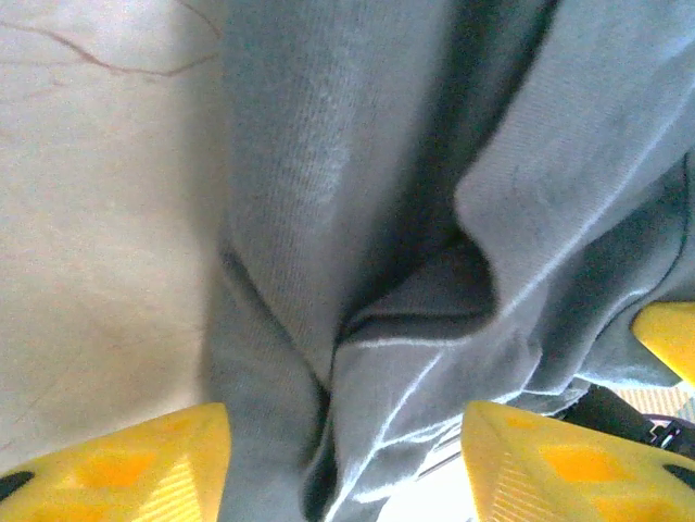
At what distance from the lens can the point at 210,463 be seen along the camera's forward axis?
0.08m

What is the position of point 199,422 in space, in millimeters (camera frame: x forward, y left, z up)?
(80, 27, -30)

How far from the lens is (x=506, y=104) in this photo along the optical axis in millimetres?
69

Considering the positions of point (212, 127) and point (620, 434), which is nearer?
point (212, 127)

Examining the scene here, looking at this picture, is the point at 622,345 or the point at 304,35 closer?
the point at 304,35

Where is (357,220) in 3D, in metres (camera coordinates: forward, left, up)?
(0.075, -0.003, 0.007)

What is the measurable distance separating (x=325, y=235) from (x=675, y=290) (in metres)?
0.17

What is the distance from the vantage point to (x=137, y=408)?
0.09 m

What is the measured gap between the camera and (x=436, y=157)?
79mm

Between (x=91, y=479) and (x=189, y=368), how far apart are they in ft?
0.09

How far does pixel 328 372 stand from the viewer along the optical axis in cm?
8.7

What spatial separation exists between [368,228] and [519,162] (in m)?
0.03

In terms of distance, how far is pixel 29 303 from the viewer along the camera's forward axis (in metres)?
0.07

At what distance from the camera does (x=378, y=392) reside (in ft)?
0.32

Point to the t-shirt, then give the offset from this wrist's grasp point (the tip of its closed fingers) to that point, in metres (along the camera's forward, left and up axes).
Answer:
(358, 272), offset (-0.010, -0.003, 0.033)

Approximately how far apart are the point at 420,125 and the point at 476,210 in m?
0.02

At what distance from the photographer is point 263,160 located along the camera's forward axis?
0.198ft

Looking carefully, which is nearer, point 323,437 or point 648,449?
point 648,449
